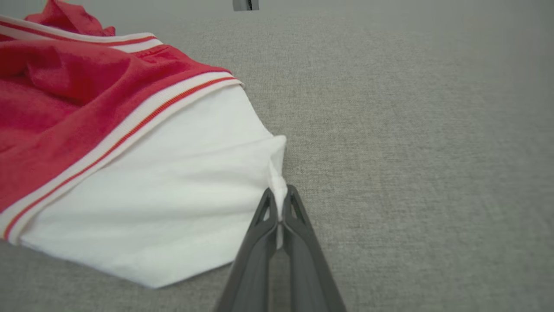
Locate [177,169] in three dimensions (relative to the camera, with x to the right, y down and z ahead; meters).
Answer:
(-0.049, 0.007, 0.108)

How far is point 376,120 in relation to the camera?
0.439 ft

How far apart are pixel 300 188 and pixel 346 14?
249mm

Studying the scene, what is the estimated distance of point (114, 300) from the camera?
84mm

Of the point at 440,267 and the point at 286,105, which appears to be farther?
the point at 286,105

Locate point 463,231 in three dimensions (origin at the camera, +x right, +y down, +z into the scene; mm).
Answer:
(84, 34, 92)

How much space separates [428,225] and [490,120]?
9.7 cm

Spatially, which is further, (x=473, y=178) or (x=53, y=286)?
(x=473, y=178)

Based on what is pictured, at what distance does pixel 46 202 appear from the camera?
9.9cm

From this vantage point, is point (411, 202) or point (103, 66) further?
point (103, 66)

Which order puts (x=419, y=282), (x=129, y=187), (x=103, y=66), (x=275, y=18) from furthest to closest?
(x=275, y=18), (x=103, y=66), (x=129, y=187), (x=419, y=282)

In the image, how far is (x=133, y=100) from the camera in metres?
0.128

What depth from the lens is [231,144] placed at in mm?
119

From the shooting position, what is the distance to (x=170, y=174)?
107 millimetres

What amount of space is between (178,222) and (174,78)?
0.299ft

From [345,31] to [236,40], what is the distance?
113 millimetres

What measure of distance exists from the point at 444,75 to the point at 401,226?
0.142 meters

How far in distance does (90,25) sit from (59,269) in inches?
7.65

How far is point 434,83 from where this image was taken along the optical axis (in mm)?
158

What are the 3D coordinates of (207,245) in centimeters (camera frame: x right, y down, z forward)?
(-2.9, 3.9, 9.3)

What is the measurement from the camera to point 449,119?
0.437 feet

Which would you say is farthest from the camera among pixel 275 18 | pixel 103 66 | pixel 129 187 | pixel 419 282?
pixel 275 18

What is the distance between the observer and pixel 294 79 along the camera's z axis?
0.163m
